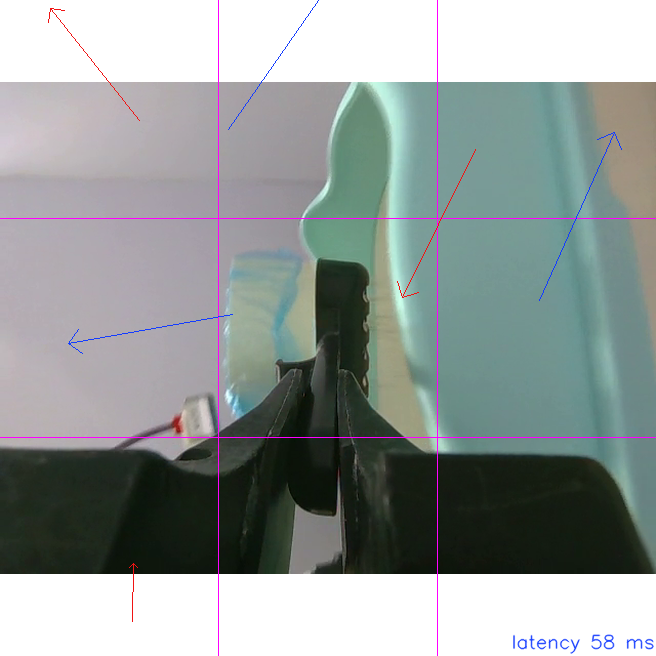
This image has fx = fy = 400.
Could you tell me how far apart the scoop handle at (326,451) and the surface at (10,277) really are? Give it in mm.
990

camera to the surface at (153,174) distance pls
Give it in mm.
888

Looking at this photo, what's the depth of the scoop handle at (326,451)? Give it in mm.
109

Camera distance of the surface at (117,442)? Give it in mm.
803

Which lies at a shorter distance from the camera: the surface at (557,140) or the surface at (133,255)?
surface at (557,140)

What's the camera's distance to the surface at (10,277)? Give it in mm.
824

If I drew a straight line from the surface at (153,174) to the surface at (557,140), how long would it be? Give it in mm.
920

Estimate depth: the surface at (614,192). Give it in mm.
149

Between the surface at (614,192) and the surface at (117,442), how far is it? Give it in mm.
897

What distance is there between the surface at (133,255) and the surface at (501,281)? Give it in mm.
885

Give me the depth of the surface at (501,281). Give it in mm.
154

